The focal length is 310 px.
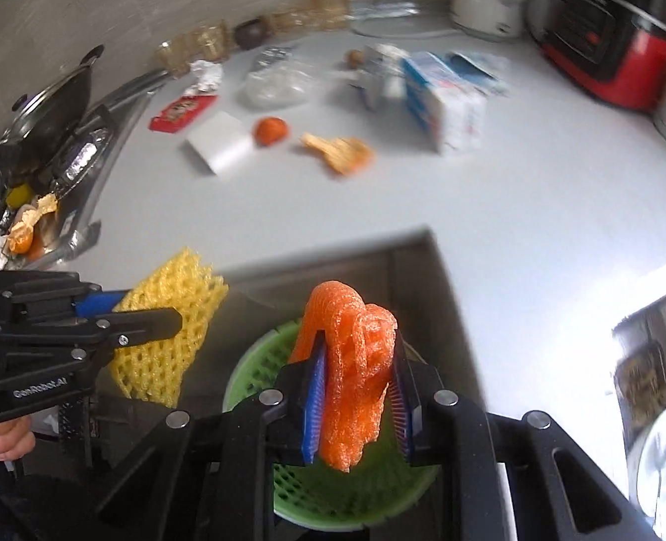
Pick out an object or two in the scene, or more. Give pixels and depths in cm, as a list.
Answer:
- green basket (252,373): 37.9 cm

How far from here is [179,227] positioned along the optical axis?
0.933 feet

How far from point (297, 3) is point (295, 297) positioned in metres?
0.58

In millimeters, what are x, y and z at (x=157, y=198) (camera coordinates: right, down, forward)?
(-212, -84, 317)

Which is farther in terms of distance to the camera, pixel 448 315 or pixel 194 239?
pixel 194 239

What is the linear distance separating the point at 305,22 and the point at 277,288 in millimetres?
534

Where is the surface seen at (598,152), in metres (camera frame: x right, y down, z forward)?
(0.313, -0.140, 0.242)

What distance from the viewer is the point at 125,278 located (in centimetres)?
26.9

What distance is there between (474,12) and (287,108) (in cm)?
41.7

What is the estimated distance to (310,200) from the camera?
0.27 metres

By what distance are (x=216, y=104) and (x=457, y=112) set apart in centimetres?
35.7

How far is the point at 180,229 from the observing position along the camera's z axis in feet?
0.93

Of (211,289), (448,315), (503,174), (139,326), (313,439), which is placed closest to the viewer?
(313,439)

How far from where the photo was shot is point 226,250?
25.8 cm

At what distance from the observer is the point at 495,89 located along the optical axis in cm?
29.4

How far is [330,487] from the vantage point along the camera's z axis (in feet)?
1.28

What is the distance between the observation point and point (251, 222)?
267 millimetres

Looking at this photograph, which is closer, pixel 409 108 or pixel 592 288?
pixel 592 288
